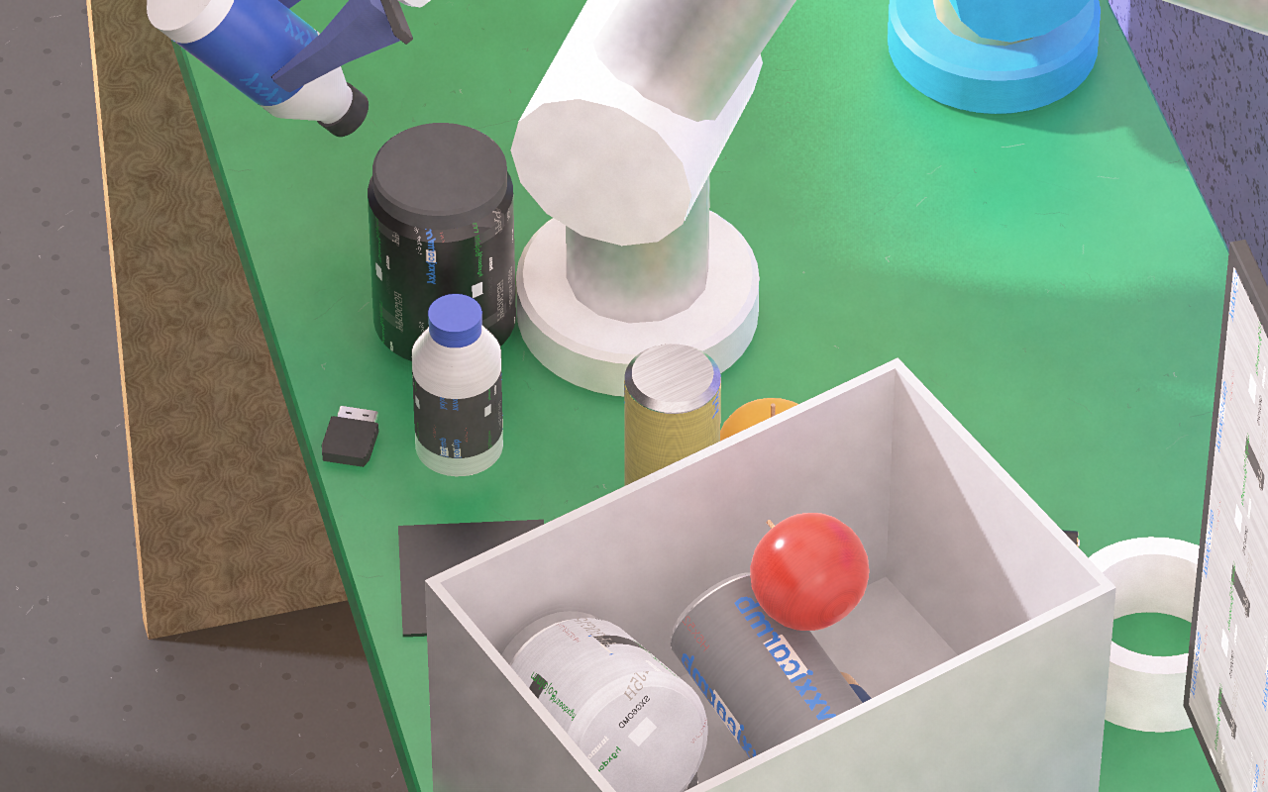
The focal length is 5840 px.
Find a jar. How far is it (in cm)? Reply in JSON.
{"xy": [440, 231], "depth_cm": 331.5}
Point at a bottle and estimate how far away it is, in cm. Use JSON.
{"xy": [457, 390], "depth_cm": 328.4}
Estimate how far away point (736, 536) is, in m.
3.171
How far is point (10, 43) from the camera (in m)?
4.894
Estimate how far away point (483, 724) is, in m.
3.059
